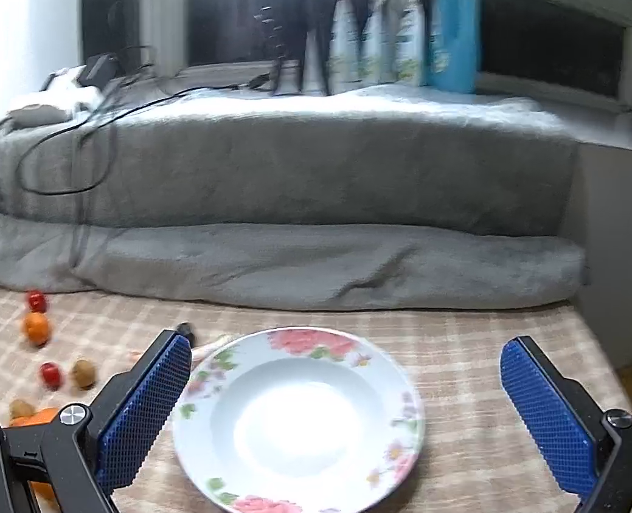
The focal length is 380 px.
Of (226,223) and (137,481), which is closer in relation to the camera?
(137,481)

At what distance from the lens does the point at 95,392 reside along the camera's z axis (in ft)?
0.96

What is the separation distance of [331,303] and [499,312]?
7.29 inches

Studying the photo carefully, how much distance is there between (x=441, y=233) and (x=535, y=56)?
0.99 metres

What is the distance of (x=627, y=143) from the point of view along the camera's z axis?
1.162 ft

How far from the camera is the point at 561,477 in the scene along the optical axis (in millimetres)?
63

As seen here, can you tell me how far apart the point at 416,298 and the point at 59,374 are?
1.230 ft

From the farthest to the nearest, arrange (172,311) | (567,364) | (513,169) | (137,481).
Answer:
(172,311) > (513,169) > (567,364) > (137,481)

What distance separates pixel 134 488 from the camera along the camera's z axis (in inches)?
8.52

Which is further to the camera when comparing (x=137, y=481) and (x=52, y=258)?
(x=52, y=258)

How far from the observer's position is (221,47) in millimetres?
1019

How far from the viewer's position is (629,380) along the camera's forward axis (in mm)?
508

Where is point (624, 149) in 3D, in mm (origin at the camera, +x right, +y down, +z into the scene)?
(377, -126, 330)

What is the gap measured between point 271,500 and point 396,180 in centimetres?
31.4

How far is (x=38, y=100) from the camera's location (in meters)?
0.38

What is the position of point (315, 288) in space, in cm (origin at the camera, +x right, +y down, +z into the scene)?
(-0.1, 3.3, 39.1)

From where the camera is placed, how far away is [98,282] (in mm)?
406

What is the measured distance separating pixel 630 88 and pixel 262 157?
4.448 ft

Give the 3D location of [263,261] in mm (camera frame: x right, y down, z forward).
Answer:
(-56, 6, 396)

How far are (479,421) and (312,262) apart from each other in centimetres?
22.8

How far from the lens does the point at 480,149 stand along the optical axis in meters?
0.35

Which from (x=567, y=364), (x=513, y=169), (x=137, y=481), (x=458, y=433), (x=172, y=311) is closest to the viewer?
(x=137, y=481)
